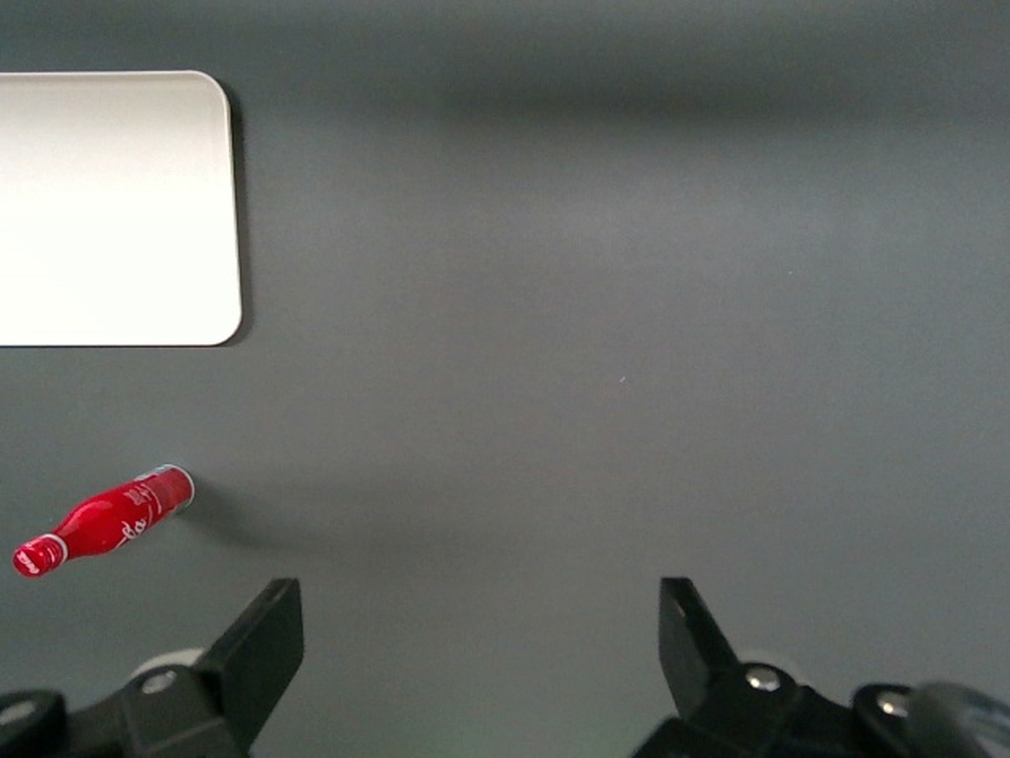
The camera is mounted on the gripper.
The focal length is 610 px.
| width of the coke bottle in scene | 5.2 centimeters. |
| the coke bottle compared to the tray, nearer | The coke bottle. |
| max dimension of the coke bottle | 18.2 centimeters. |
